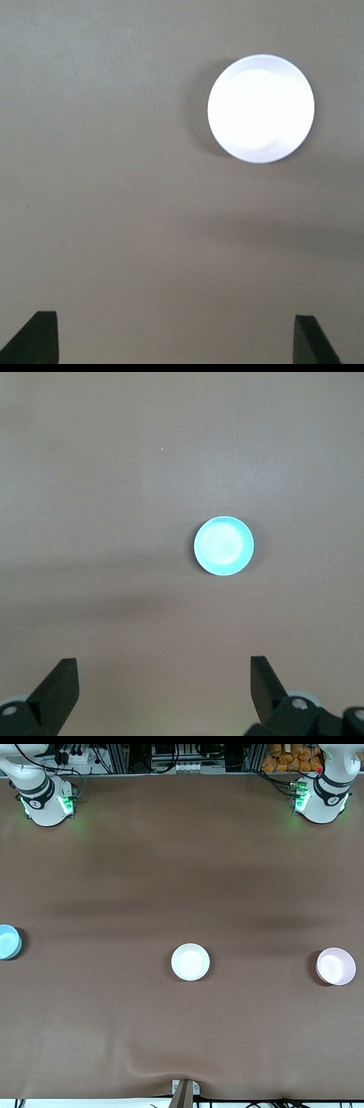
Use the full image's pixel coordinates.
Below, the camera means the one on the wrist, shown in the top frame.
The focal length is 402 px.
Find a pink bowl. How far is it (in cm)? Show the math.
Pixel: (261, 108)
Endpoints: (222, 147), (299, 70)
Size in the image = sqrt((299 - 222)^2 + (147 - 70)^2) = 109 px
Real size ≈ 12.3 cm
Depth = focal length * real size / size in the image = 402 * 12.3 / 109 = 45.4 cm
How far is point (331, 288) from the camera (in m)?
0.529
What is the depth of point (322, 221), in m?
0.513
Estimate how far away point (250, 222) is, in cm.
51.5
